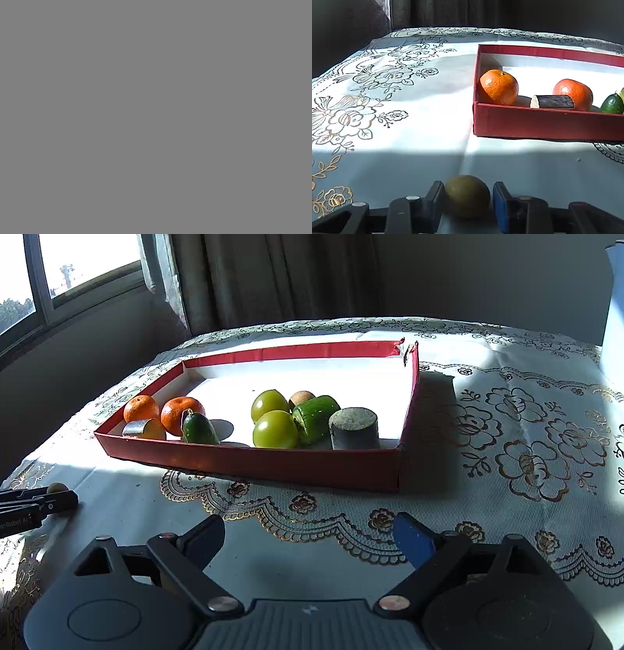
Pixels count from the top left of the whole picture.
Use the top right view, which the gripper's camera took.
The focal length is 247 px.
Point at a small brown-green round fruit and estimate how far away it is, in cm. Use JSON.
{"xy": [467, 196], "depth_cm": 14.2}
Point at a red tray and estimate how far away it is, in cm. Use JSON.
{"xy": [592, 125], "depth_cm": 20.5}
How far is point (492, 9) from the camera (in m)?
1.11
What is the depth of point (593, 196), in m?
0.16
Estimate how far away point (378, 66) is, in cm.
38.0
